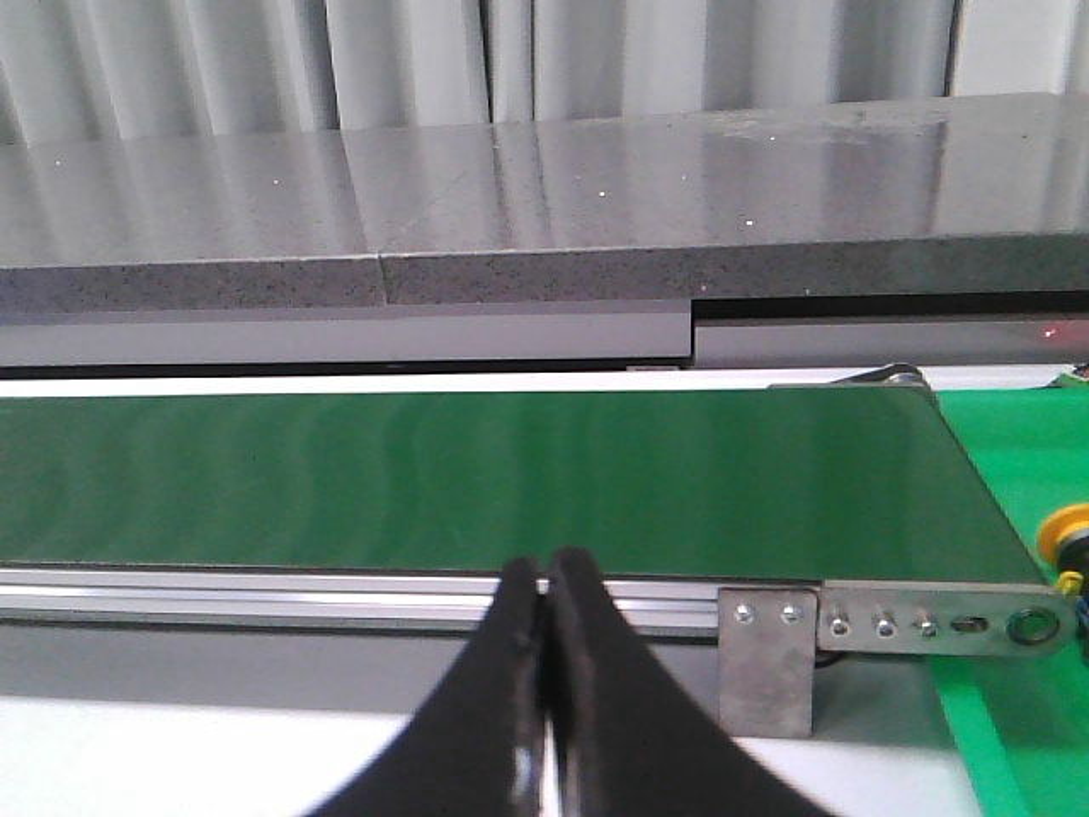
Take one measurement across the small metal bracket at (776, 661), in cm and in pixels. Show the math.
Real span ~ 3.2 cm
Opposite edges: (720, 661), (814, 661)
Apparent span = 814 - 720 = 94 px
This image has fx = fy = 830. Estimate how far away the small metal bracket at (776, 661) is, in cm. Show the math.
Depth = focal length * real span / apparent span = 830 * 3.2 / 94 = 28.3 cm
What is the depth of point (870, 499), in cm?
32.9
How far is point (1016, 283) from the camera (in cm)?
54.6
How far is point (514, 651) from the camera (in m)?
0.09
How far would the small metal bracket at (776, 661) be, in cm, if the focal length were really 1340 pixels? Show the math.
Depth = focal length * real span / apparent span = 1340 * 3.2 / 94 = 45.6 cm
